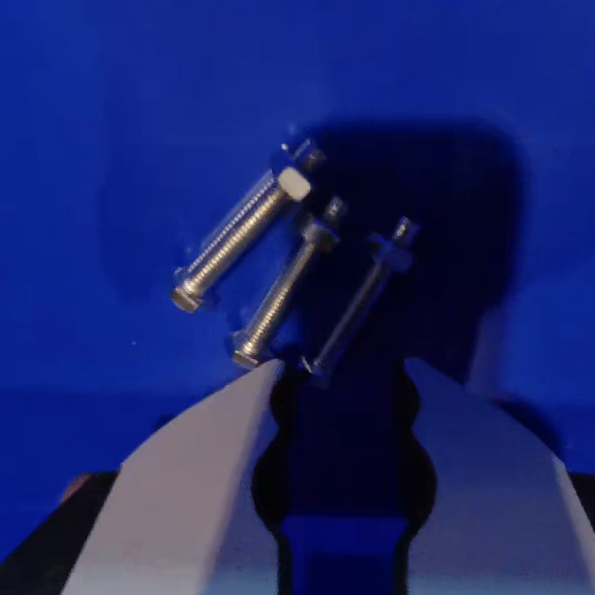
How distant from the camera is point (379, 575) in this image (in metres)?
0.16

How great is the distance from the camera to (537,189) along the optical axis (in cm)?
12.5

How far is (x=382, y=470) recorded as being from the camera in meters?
0.17

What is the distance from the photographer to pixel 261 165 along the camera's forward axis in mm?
129

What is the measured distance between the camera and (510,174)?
0.407 feet

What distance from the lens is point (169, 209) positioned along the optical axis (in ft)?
0.45

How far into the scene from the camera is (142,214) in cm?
13.7

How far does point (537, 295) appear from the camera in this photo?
135 mm

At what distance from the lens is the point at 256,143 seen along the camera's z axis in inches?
5.01
